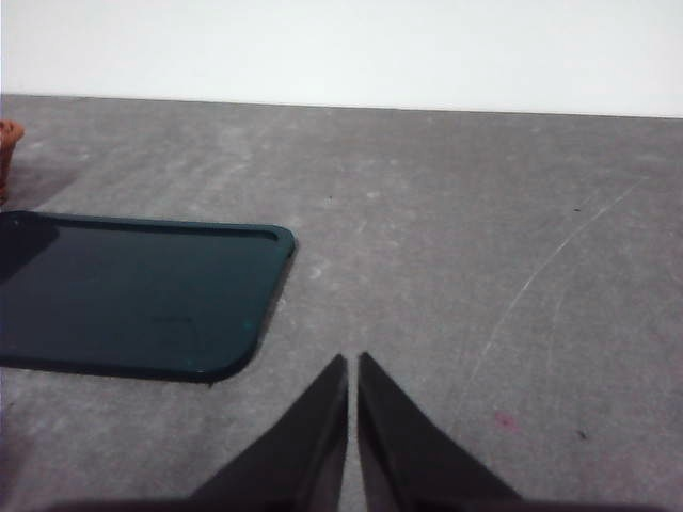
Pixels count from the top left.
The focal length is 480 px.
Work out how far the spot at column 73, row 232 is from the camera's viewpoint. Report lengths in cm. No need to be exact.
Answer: Looks like 40 cm.
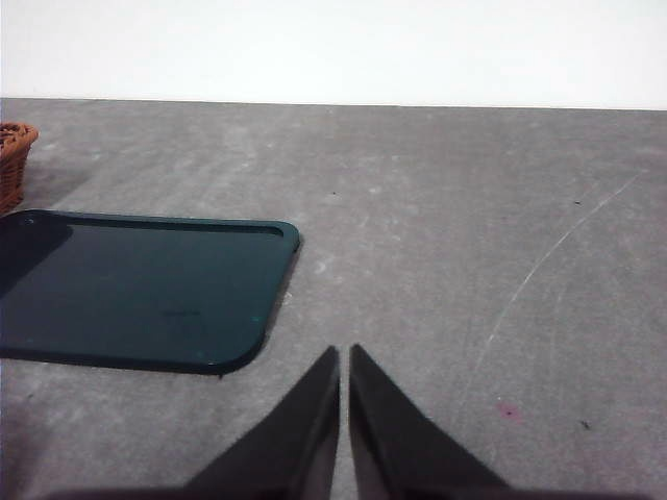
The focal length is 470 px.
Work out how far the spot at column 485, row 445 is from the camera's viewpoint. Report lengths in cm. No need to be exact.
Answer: Looks like 23 cm.
